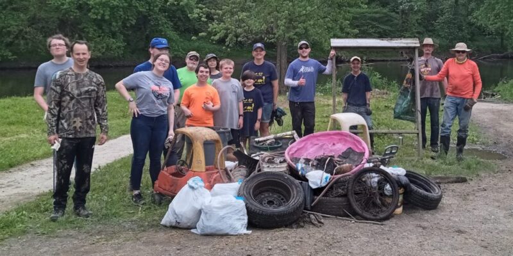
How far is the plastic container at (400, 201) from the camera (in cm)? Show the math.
Edges: (403, 188), (397, 214)
Real size ≈ 28.7 cm
Apparent size = √((403 - 397)² + (214 - 188)²) = 27 px
Focal length ≈ 540 px
Depth = focal length · real size / apparent size = 540 · 28.7 / 27 = 574.0 cm
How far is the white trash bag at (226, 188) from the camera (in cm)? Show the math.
Edges: (210, 190), (238, 189)
Real size ≈ 28.7 cm
Apparent size = √((238 - 210)² + (190 - 189)²) = 28 px
Depth = focal length · real size / apparent size = 540 · 28.7 / 28 = 553.5 cm
